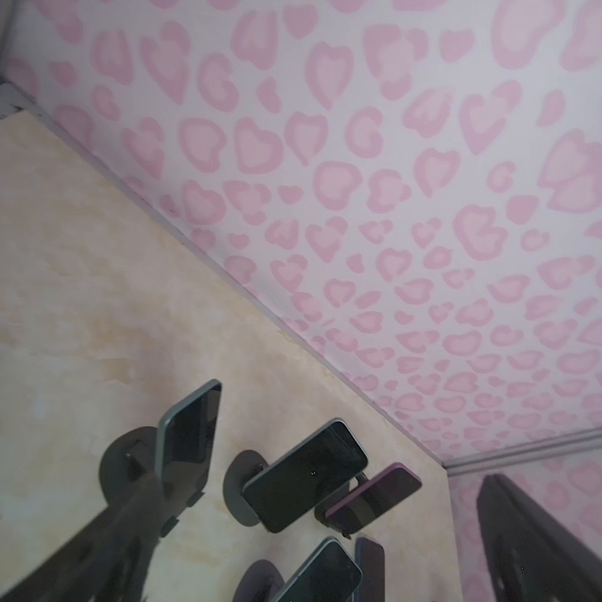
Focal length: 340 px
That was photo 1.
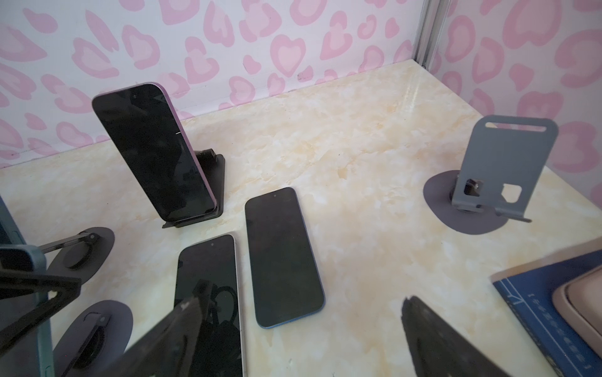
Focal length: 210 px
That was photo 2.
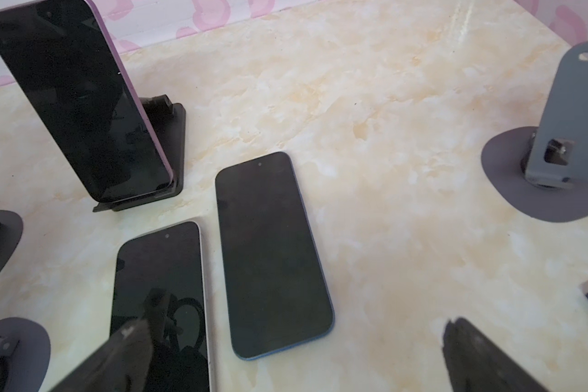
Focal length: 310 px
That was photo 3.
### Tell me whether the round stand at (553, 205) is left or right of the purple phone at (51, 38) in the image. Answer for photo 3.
right

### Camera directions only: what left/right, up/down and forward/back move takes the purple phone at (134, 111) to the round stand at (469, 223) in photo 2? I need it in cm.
35.6 centimetres to the right, 10.8 centimetres down, 2.6 centimetres forward

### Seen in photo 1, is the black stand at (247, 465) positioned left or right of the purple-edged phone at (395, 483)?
left

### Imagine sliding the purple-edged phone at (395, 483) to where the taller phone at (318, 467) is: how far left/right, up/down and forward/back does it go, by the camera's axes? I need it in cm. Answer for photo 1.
11.2 centimetres to the left, 6.5 centimetres up, 9.1 centimetres back

